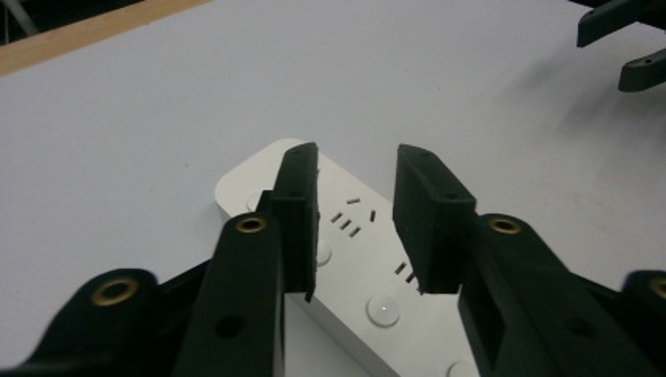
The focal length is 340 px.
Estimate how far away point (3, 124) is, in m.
0.263
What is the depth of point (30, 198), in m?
0.222
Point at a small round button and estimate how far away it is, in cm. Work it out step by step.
Position in the image: (382, 308)
Opposite edges: (368, 306), (398, 316)
Apparent span = sqrt((398 - 368)^2 + (316 - 306)^2) = 32 px
Real span ≈ 1.4 cm
Distance from the camera = focal length * real span / apparent span = 340 * 1.4 / 32 = 14.9 cm
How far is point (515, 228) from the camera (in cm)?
7.8
